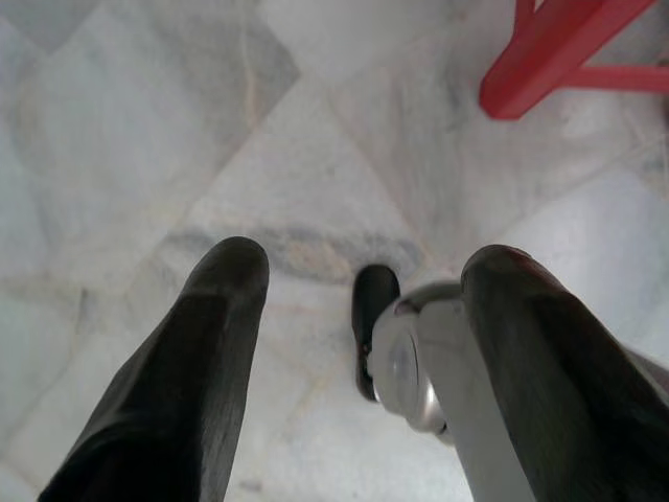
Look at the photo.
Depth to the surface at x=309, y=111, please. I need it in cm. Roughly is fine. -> Roughly 63 cm.
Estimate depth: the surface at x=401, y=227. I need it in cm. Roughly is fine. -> It's roughly 63 cm from the lens.
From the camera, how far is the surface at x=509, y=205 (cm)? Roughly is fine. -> Approximately 62 cm.
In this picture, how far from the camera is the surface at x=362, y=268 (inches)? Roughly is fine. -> Looks like 25 in.
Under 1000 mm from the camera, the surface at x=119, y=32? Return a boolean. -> true
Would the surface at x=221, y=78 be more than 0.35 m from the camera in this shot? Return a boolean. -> true
